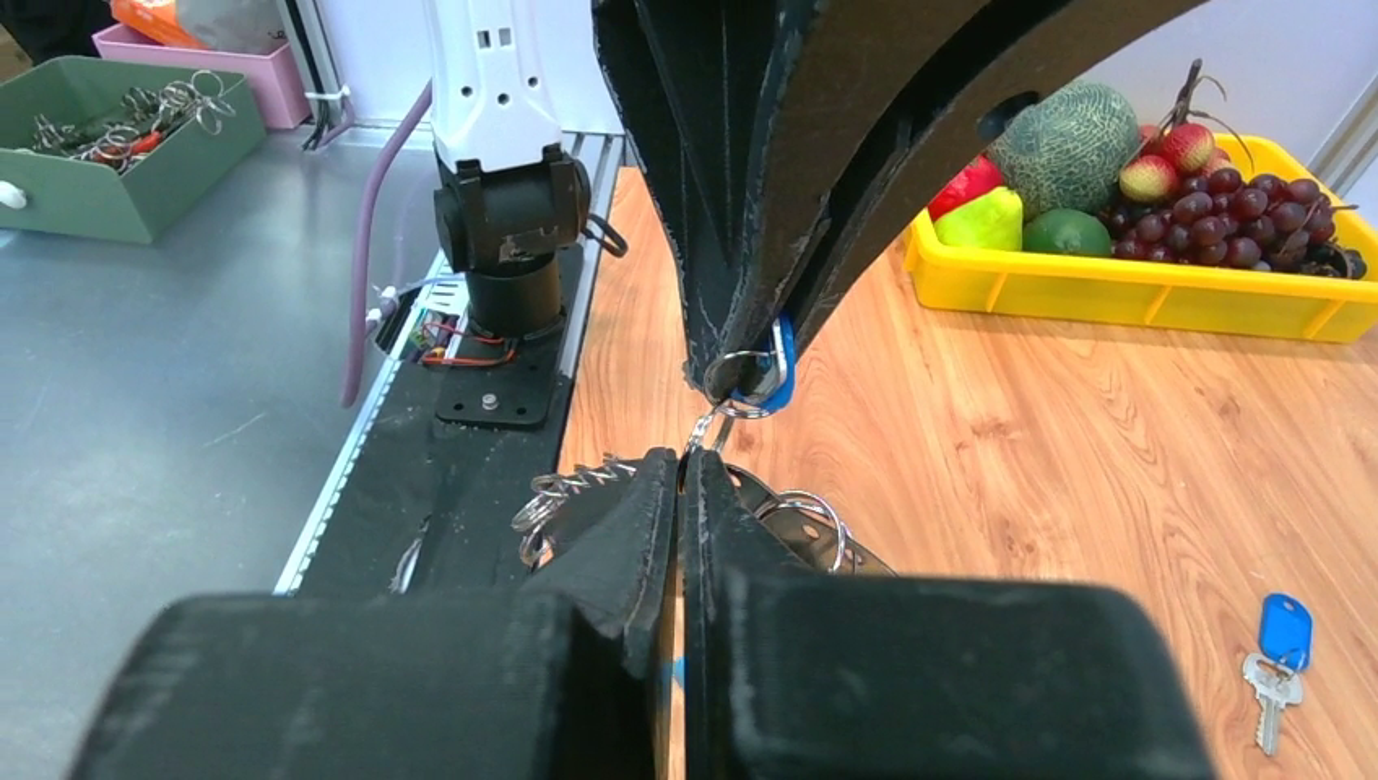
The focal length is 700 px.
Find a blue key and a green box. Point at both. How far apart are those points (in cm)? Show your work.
Blue key: at (1284, 626), depth ~ 37.1 cm
Green box: at (88, 202), depth ~ 53.4 cm
Gap across the image ~ 82.9 cm
Depth gap = 53.4 - 37.1 = 16.3 cm
Straight-line distance = sqrt(gap across the image**2 + depth gap**2) = sqrt(82.9**2 + 16.3**2) = 84.5 cm
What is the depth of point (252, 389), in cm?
45.6
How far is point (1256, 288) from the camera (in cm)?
49.6
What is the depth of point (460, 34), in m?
0.337
